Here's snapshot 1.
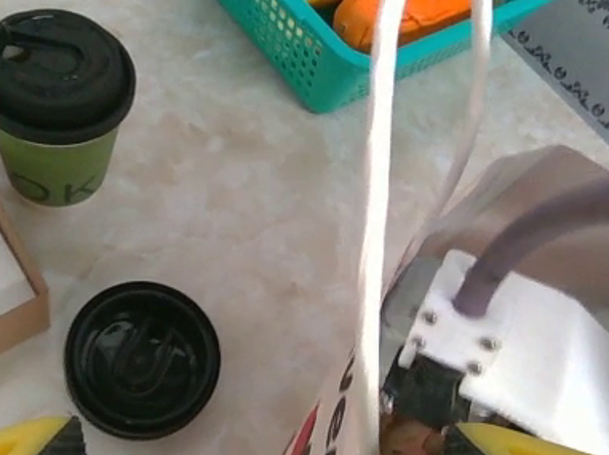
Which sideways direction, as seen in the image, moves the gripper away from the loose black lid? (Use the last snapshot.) right
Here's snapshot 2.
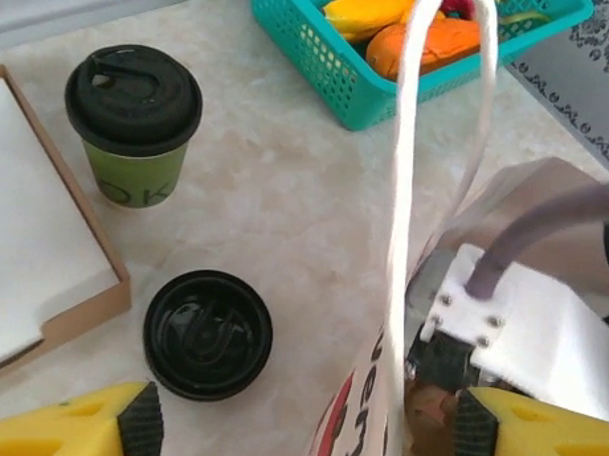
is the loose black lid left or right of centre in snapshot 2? left
